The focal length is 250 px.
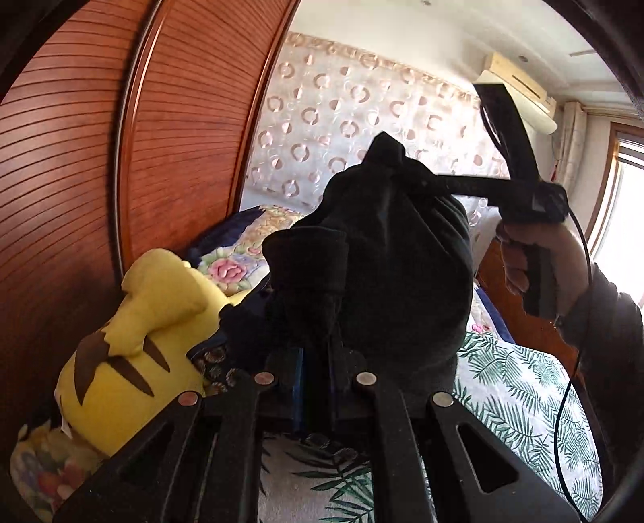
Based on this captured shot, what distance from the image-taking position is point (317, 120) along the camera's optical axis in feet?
5.42

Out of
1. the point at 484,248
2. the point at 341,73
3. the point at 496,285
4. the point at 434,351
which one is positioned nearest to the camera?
the point at 434,351

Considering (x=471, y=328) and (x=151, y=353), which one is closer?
(x=151, y=353)

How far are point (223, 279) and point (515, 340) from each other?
1830 mm

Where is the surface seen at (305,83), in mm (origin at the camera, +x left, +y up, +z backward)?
(84, 1436, -1511)

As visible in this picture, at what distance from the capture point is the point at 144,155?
1.474 ft

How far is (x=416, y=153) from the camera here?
1656 millimetres

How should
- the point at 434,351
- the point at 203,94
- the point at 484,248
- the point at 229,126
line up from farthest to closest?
1. the point at 484,248
2. the point at 229,126
3. the point at 203,94
4. the point at 434,351

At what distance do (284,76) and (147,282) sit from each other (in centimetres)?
194.2

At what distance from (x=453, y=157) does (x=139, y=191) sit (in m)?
2.01

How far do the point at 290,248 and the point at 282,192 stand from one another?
1970mm

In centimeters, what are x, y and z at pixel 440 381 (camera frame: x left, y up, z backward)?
(-7.9, -7.1, -13.4)

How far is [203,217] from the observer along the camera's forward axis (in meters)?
0.88

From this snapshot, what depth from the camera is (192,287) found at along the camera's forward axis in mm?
351

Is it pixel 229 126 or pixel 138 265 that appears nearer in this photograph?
pixel 138 265

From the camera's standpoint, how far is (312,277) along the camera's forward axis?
0.11 m

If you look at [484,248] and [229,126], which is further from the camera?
[484,248]

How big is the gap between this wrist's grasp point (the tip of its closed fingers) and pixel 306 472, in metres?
0.12

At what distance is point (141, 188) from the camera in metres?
0.49

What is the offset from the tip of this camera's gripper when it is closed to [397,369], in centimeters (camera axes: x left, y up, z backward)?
(-4.7, -2.2, -0.1)

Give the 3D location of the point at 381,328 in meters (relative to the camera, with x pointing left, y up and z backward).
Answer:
(-0.036, -0.032, -0.134)

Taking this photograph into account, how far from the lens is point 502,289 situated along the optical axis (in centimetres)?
158.8

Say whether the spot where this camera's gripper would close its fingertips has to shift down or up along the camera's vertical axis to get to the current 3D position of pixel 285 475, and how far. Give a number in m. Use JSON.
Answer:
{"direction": "down", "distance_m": 0.119}

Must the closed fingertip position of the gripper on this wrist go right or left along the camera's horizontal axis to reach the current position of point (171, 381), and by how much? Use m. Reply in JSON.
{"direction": "left", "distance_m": 0.193}

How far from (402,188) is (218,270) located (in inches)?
22.50

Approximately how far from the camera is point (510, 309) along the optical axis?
1431 millimetres

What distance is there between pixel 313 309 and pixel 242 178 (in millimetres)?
1115
